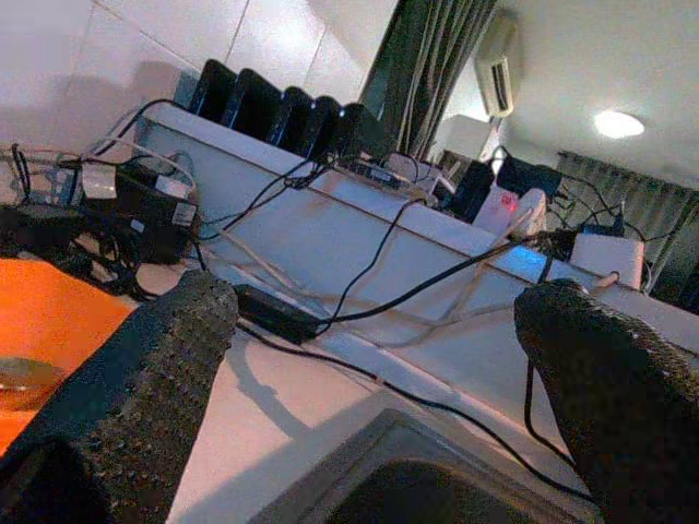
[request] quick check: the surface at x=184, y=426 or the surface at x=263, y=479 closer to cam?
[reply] the surface at x=184, y=426
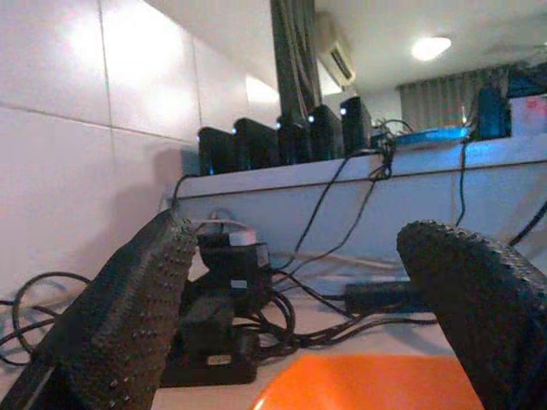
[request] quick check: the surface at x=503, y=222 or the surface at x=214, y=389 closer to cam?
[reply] the surface at x=214, y=389
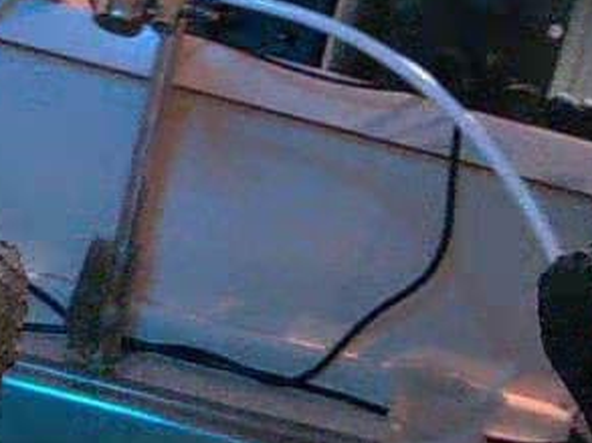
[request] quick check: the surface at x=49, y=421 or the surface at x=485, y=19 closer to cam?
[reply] the surface at x=49, y=421
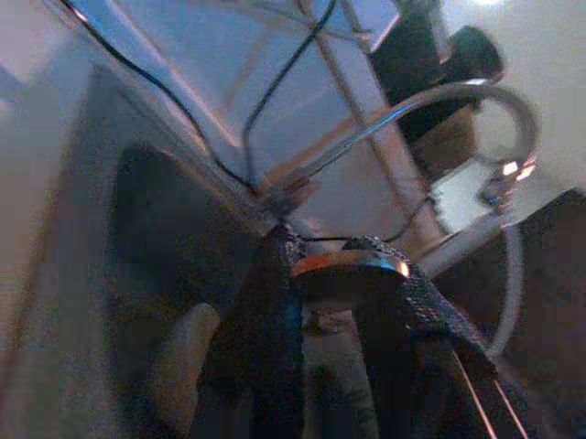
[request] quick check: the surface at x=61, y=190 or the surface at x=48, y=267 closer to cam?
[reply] the surface at x=48, y=267
